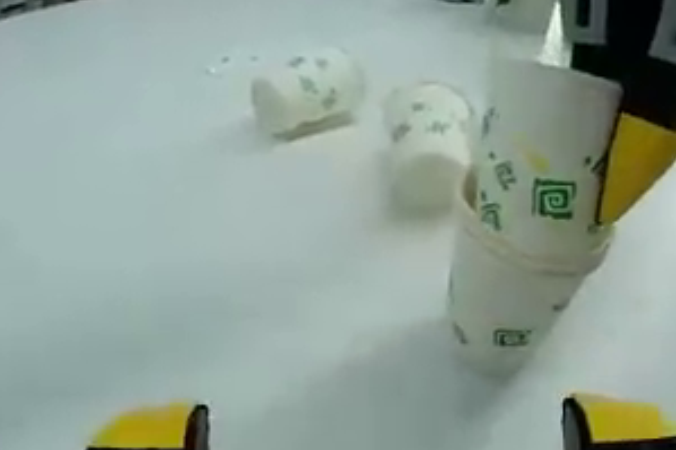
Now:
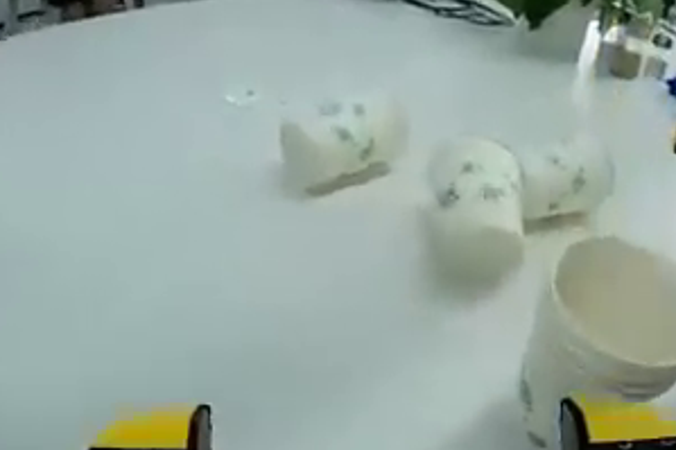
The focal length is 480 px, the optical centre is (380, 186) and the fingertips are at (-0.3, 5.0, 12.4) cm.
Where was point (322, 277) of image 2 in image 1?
[286, 209]
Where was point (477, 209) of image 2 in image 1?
[425, 141]
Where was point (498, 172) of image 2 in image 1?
[446, 112]
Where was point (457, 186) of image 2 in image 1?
[408, 123]
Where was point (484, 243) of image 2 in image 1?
[433, 170]
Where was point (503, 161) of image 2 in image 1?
[452, 103]
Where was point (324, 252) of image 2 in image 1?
[289, 189]
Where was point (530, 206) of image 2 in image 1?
[484, 149]
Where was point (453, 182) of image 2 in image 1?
[404, 120]
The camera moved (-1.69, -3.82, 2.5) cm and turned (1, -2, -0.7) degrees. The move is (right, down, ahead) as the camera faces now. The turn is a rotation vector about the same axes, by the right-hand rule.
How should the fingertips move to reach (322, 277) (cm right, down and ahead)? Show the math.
Match in image 1: (286, 209)
Lens distortion: small
With the camera's turn undone = (286, 209) rotated by (-1, 2, 0.7) degrees = (303, 216)
Disparity in y = 216 - 277 = -61 px
Pixels from centre = 216 - 186 = 30 px
Depth = (focal length * move down - pixels from centre * move ahead) / disparity = (480 * (-3.82) - 30 * 2.5) / (-61) = (-1833.6 - 75) / (-61) = -1908.6 / (-61) = 31.3 cm
Right of the camera ~ -3.9 cm
Down from the camera ~ 6.0 cm
Offset = (right, down, depth) - fingertips = (-3.9, 6.0, 31.3) - (-0.3, 5.0, 12.4) = (-3.6, 1.0, 18.9) cm
If I closed now, would that point be between the fingertips? no
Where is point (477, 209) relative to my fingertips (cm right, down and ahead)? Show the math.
Match in image 1: (425, 141)
Lens distortion: small
With the camera's turn undone = (425, 141) rotated by (-1, 2, 0.7) degrees = (442, 150)
Disparity in y = 150 - 209 = -59 px
Pixels from centre = 150 - 186 = -36 px
Depth = (focal length * move down - pixels from centre * move ahead) / disparity = (480 * (-3.82) - (-36) * 2.5) / (-59) = (-1833.6 - (-90)) / (-59) = -1743.6 / (-59) = 29.6 cm
Right of the camera ~ 6.1 cm
Down from the camera ~ 1.5 cm
Offset = (right, down, depth) - fingertips = (6.1, 1.5, 29.6) - (-0.3, 5.0, 12.4) = (6.4, -3.5, 17.2) cm
If I closed now, would that point be between the fingertips? no
